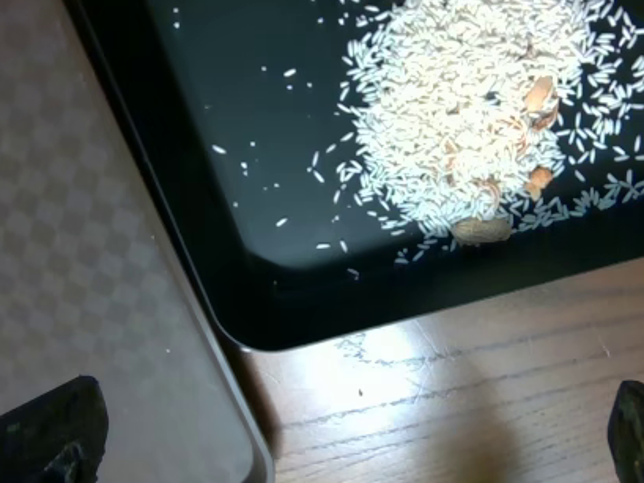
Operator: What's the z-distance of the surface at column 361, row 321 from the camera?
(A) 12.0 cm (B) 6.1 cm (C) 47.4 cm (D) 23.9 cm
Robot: D
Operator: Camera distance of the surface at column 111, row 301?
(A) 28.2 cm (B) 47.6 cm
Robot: A
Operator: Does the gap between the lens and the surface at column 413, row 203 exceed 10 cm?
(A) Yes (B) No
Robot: A
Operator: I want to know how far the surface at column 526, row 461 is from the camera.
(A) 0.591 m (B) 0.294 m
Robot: B
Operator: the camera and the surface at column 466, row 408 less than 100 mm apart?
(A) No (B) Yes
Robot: A
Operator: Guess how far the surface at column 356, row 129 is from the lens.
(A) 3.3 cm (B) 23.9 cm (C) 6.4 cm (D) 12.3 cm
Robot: B
